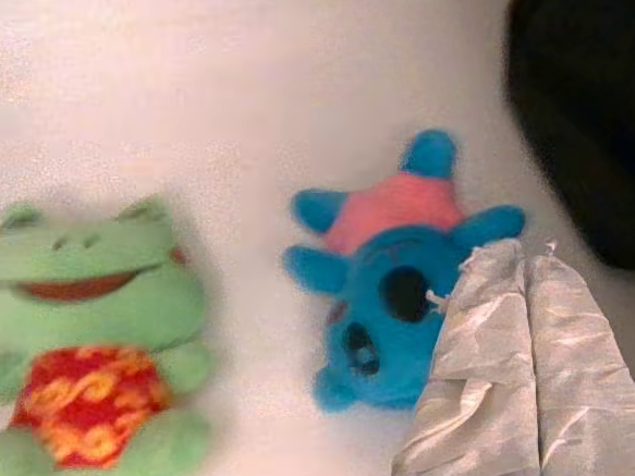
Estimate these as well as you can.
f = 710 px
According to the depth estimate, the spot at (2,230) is 48.6 cm from the camera.
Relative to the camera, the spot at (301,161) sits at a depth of 57.3 cm.
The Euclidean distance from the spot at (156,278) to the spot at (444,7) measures 40.2 cm.
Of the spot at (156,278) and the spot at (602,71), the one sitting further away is the spot at (602,71).
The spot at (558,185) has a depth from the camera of 50.6 cm.
